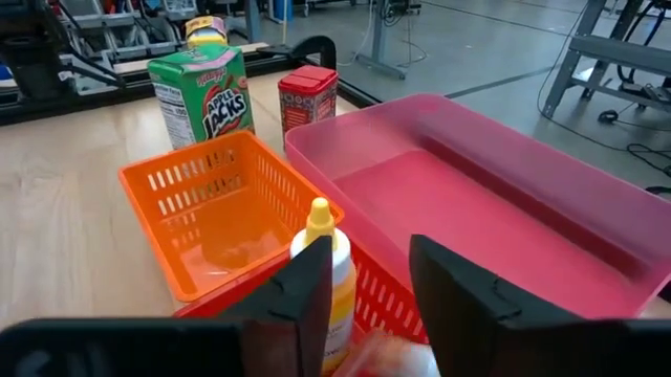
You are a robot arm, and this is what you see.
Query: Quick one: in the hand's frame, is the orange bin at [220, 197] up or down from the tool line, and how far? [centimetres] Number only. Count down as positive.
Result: 6.3
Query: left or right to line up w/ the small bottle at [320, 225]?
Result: left
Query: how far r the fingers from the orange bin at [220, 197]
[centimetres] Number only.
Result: 24.4
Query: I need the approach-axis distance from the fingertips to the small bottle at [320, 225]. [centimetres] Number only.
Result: 2.6
